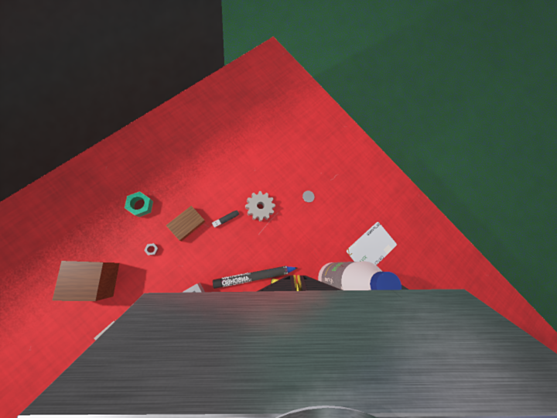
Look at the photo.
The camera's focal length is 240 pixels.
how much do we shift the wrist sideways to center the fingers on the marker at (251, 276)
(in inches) Roughly 2.2 in left for the marker at (251, 276).
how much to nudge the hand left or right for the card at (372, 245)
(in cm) It's 15.4 cm right.
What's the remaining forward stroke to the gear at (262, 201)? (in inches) Approx. 9.4 in.
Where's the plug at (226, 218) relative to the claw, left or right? Should be left.
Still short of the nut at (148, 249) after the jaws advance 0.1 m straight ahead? yes
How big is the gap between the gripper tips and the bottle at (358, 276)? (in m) I'd put it at 0.151 m.
